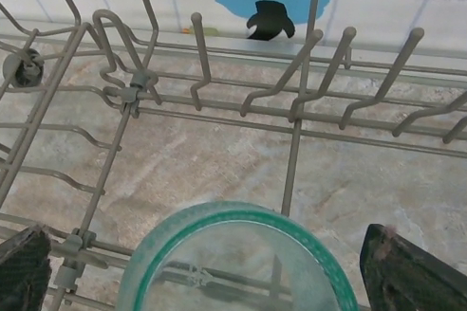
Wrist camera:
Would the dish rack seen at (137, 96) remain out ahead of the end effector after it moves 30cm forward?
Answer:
No
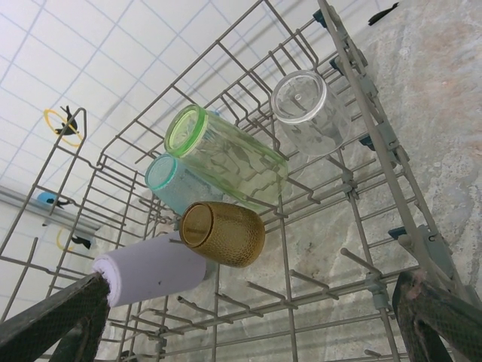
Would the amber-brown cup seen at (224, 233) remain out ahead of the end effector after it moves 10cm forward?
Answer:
Yes
